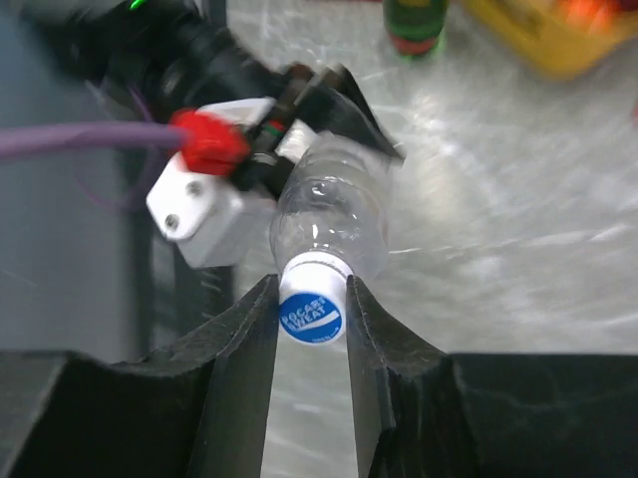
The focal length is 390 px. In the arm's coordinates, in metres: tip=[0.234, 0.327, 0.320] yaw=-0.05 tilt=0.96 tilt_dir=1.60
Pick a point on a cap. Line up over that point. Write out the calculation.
Cap: pixel (313, 284)
Where the gripper would land: (312, 285)
Gap right in the image ≈ 0.002 m
Gap up in the image ≈ 0.001 m
Image right, in the arm's axes = (cos(yaw), sin(yaw)) = (cos(-0.05), sin(-0.05)) = (0.999, -0.050)
Image up, in the arm's axes = (-sin(yaw), cos(yaw)) = (0.050, 0.999)
Move = gap right × image right + gap up × image up = 0.002 × (0.999, -0.050) + 0.001 × (0.050, 0.999) = (0.002, 0.001) m
New position = tip + move = (0.234, 0.327) + (0.002, 0.001) = (0.236, 0.328) m
Length of the move = √(0.002² + 0.001²) = 0.002 m
Already lined up (within 0.02 m)? 0.002 < 0.02, so yes
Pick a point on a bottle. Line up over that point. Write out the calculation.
Bottle: pixel (415, 22)
Where the gripper would land: (312, 285)
Gap right in the image ≈ 0.067 m
Gap up in the image ≈ 0.256 m
Image right, in the arm's axes = (cos(yaw), sin(yaw)) = (cos(-0.05), sin(-0.05)) = (0.999, -0.050)
Image up, in the arm's axes = (-sin(yaw), cos(yaw)) = (0.050, 0.999)
Move = gap right × image right + gap up × image up = 0.067 × (0.999, -0.050) + 0.256 × (0.050, 0.999) = (0.080, 0.252) m
New position = tip + move = (0.234, 0.327) + (0.080, 0.252) = (0.314, 0.579) m
Length of the move = √(0.080² + 0.252²) = 0.264 m
Already lined up (within 0.02 m)? 0.264 ≥ 0.02, so no
